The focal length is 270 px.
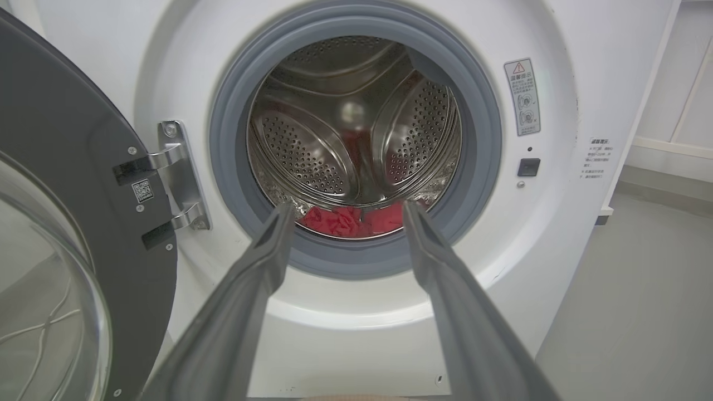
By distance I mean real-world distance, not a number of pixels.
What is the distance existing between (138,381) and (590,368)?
0.811 m

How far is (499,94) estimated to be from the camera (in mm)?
294

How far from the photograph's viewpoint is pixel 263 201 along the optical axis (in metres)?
0.408

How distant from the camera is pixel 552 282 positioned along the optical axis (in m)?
0.385

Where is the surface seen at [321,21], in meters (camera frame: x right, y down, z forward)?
(-0.031, -0.165, 0.263)

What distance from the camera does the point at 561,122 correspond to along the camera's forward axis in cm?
29.7

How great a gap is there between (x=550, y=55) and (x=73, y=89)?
43.1 cm

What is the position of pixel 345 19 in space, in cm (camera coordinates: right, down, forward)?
(-0.7, -16.7, 26.0)

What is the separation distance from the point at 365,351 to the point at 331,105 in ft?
1.734

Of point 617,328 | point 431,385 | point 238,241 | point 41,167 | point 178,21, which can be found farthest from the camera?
point 617,328

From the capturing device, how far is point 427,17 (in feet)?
0.860

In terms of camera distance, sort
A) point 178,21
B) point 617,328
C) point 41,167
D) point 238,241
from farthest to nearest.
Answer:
point 617,328
point 238,241
point 178,21
point 41,167

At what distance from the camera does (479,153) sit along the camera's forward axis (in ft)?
1.056

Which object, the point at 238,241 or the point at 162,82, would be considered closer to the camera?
the point at 162,82

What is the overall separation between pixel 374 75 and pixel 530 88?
41.3 centimetres

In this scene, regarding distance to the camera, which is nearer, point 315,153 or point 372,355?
point 372,355

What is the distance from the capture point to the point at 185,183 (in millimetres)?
338

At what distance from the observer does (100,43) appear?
257 millimetres

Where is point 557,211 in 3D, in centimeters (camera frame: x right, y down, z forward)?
(25.1, 2.3, 33.3)

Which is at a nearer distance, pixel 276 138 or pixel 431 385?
pixel 431 385

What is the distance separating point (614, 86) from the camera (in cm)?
26.9

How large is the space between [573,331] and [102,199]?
92.3 centimetres
